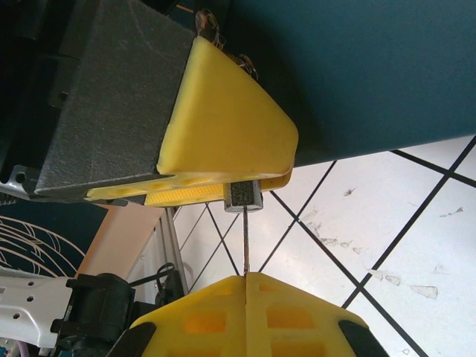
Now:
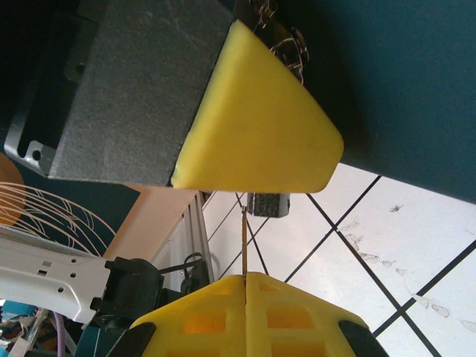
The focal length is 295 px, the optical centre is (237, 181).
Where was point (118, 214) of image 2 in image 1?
[86, 234]
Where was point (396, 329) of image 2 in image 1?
[357, 305]
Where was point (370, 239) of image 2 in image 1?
[329, 224]
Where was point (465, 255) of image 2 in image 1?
[410, 225]
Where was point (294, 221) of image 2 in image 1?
[260, 218]
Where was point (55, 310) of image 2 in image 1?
[15, 338]
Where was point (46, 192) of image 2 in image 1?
[6, 217]
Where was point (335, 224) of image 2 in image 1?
[296, 215]
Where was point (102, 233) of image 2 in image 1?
[70, 255]
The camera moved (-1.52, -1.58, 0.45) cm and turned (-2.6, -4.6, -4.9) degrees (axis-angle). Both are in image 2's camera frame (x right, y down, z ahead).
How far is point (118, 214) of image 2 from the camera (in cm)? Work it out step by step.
Same point in image 1: (86, 234)
Lens distortion: small
With the camera's turn undone = (86, 234) rotated by (2.6, 4.6, 4.9) degrees = (112, 207)
Disparity in y = 207 - 214 = -7 px, too small to triangulate
Estimated depth ≈ 67.2 cm
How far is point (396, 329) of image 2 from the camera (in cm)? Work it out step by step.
Same point in image 1: (357, 305)
Lens distortion: small
With the camera's turn undone = (357, 305) rotated by (2.6, 4.6, 4.9) degrees = (372, 304)
Disparity in y = 304 - 329 = -25 px
Pixels from centre = 304 - 181 = 123 px
Depth = (focal length * move down - pixels from centre * move ahead) / disparity = (295 * (-1.58) - 123 * 0.45) / (-25) = (-466.1 - 55.35) / (-25) = -521.45 / (-25) = 20.9 cm
